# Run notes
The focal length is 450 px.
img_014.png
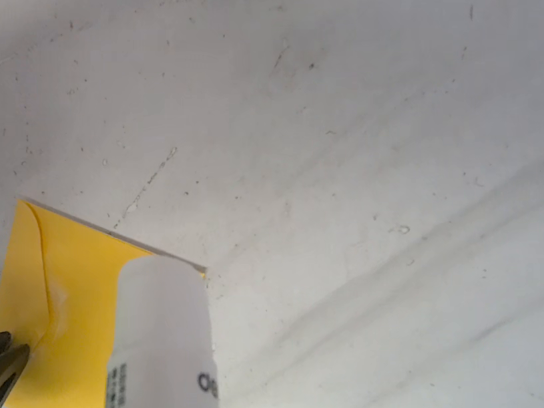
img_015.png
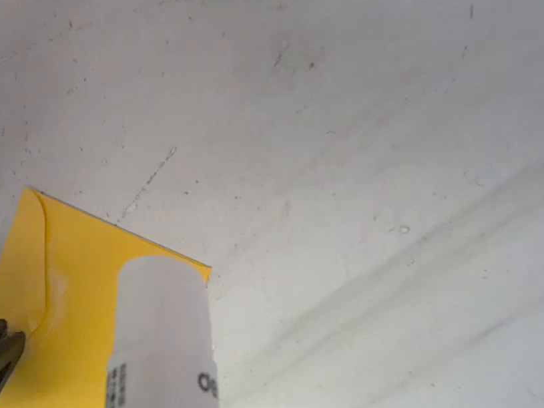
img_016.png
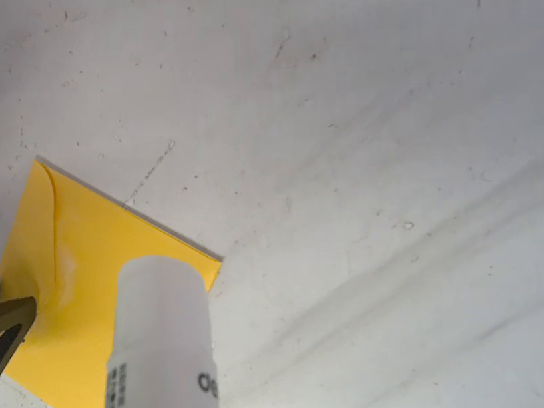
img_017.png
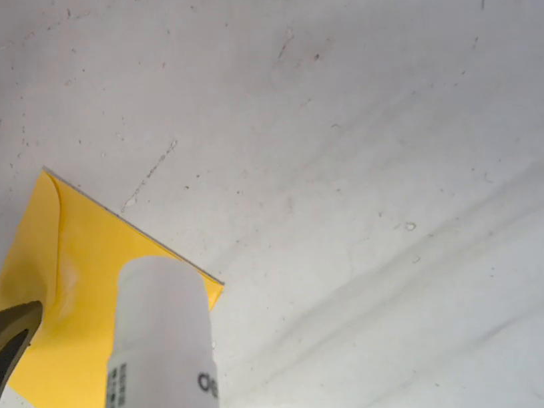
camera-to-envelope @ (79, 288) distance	22 cm.
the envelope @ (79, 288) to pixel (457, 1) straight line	20 cm.
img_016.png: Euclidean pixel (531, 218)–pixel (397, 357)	7 cm.
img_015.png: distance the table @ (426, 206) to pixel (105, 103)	16 cm.
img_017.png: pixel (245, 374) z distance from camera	21 cm.
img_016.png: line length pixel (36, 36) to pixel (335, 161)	16 cm.
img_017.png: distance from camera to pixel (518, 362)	21 cm.
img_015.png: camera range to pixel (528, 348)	21 cm.
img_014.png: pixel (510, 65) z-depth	21 cm.
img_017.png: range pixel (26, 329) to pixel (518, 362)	21 cm.
